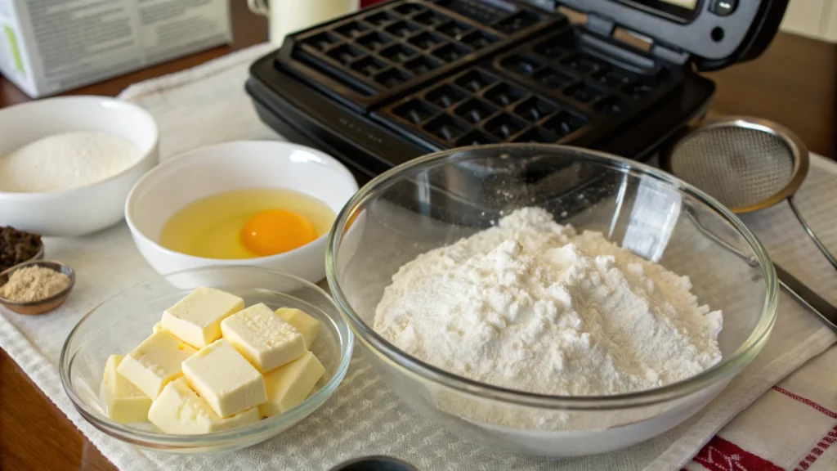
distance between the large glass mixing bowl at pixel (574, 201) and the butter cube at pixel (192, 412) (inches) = 10
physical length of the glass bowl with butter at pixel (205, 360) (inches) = 5
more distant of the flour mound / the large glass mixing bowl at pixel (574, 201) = large glass mixing bowl
